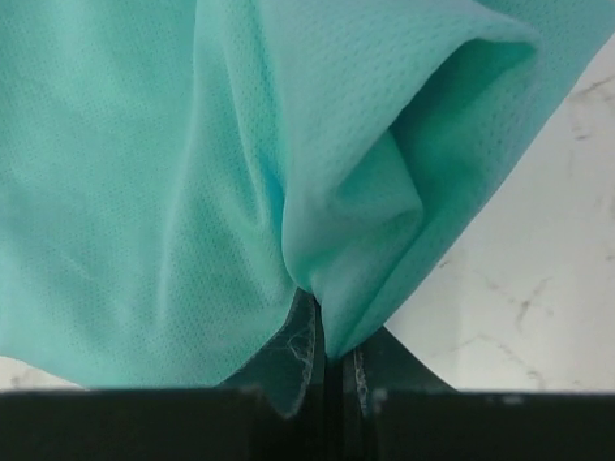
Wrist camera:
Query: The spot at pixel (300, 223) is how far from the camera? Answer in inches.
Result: Around 4.5 in
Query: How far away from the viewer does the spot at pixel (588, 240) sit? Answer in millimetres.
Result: Around 196 mm
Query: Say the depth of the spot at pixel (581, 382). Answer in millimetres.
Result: Around 208 mm
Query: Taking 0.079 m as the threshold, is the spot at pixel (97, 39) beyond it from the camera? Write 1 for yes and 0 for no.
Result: 1
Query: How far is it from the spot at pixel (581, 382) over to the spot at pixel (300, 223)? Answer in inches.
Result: Around 6.4 in
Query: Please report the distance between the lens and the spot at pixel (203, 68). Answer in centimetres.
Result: Around 15.7 cm
